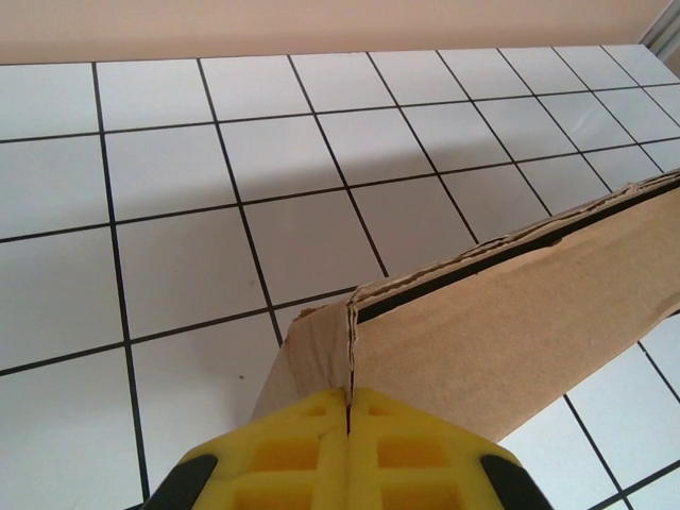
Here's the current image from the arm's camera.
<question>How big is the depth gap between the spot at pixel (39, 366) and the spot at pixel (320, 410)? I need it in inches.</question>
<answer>7.2</answer>
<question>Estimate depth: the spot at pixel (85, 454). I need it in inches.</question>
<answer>9.6</answer>
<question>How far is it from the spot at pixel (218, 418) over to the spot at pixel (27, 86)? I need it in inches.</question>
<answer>13.7</answer>
